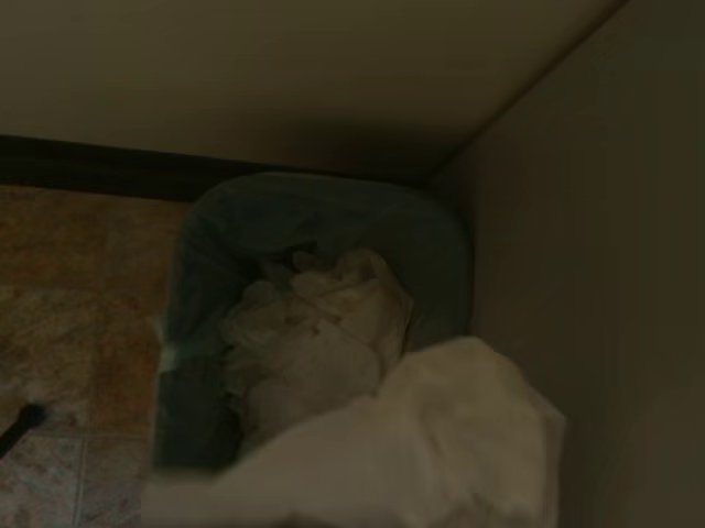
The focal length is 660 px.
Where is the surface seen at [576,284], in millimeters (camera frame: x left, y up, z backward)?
(-141, -11, -436)

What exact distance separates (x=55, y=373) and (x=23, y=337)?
0.074m

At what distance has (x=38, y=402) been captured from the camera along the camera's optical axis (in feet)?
3.324

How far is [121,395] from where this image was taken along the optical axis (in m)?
1.026

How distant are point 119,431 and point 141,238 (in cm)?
30.1

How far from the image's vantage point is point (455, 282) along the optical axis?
646 mm

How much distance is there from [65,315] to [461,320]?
67.6 cm

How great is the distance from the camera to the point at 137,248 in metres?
1.043

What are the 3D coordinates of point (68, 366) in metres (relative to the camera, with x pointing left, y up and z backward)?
(0.448, -0.152, -1.020)

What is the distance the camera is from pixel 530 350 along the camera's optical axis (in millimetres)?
494

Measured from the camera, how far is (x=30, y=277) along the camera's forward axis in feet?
3.354

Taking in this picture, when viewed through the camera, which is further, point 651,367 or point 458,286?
point 458,286

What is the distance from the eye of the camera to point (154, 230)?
3.436 feet

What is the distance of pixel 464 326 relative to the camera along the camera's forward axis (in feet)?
2.067

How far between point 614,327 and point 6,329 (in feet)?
3.065

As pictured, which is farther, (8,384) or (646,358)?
(8,384)

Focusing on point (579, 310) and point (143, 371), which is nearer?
point (579, 310)

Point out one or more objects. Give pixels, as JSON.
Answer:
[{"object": "dark bin", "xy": [320, 213]}, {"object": "tissue", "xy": [452, 440]}]
